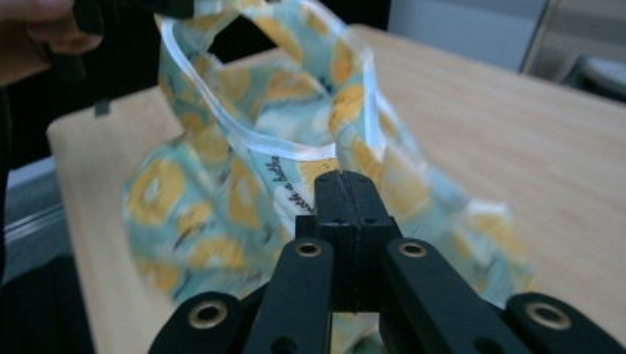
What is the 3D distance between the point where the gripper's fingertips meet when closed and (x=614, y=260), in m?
0.261

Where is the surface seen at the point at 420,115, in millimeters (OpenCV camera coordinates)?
(138, -78, 411)

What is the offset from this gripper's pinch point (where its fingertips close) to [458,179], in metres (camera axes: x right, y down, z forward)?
(0.136, -0.004, 0.205)

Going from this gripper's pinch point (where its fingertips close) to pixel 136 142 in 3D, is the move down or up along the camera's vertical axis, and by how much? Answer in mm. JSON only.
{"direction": "up", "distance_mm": 50}

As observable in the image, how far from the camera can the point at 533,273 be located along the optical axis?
237 millimetres

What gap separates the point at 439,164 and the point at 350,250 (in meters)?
0.286

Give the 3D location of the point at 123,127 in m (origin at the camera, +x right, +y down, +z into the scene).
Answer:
(-0.255, -0.066, 0.430)

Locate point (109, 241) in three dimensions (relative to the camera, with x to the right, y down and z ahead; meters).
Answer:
(-0.178, 0.057, 0.281)

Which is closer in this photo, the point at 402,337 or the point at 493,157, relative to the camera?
the point at 402,337

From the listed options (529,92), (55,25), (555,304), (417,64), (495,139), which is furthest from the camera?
(417,64)

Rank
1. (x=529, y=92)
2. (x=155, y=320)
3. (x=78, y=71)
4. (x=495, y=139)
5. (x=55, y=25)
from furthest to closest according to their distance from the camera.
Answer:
(x=529, y=92)
(x=495, y=139)
(x=78, y=71)
(x=55, y=25)
(x=155, y=320)

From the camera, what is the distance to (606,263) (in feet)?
0.789

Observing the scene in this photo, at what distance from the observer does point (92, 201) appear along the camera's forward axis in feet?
1.058

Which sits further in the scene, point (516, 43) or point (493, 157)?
point (516, 43)

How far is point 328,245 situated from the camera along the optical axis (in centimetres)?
7.3

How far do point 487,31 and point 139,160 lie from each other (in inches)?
56.84

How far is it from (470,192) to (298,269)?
28.4cm

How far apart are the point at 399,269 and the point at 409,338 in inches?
0.51

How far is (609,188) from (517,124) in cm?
11.7

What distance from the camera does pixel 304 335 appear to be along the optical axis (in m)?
0.048

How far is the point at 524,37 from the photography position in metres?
1.232

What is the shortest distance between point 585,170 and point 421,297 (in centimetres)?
36.4

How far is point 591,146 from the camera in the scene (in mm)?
343

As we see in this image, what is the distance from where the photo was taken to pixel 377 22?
141.4cm

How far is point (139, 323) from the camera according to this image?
0.223m

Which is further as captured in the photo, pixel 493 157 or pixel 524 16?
pixel 524 16

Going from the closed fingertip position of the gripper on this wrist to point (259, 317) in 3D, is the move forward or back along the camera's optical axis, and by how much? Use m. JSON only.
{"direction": "back", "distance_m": 0.061}
